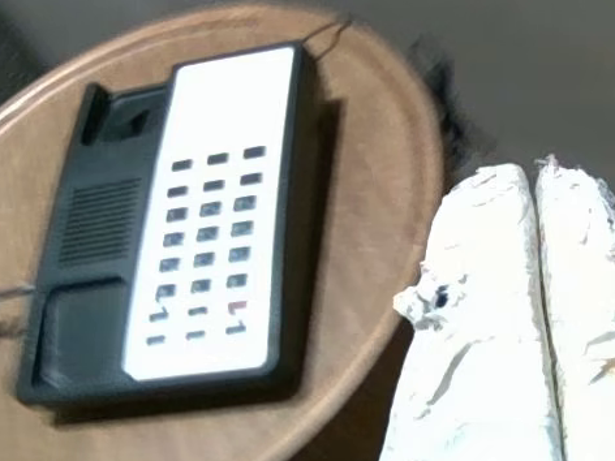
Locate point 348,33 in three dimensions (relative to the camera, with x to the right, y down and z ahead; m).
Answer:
(0.030, -0.135, 0.580)

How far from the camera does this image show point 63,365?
1.564 feet

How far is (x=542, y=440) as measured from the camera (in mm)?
75

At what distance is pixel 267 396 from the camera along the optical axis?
1.417 ft

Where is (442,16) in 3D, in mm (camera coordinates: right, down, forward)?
(113, -179, 694)

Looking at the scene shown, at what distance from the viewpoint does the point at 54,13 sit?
2.882ft

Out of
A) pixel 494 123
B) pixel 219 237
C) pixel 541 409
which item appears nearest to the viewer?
pixel 541 409

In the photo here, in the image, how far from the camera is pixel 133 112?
1.776 ft

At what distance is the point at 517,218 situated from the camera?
0.10 m

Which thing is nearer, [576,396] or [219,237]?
[576,396]

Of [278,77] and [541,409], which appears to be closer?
[541,409]

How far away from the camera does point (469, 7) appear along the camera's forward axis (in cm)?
67.5

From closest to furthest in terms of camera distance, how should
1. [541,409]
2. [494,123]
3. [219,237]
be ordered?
[541,409] < [219,237] < [494,123]

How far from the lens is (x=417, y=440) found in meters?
0.08

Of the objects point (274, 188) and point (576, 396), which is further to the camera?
point (274, 188)

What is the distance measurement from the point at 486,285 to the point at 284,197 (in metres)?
0.37

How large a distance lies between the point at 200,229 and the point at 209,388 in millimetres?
89

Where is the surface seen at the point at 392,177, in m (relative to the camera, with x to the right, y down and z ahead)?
(0.051, -0.031, 0.494)

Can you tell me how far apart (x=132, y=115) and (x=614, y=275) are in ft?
1.56

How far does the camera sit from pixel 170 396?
43.9 centimetres

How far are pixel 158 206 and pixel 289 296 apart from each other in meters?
0.10

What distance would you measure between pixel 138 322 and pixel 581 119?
0.46 metres

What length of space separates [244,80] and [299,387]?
190mm
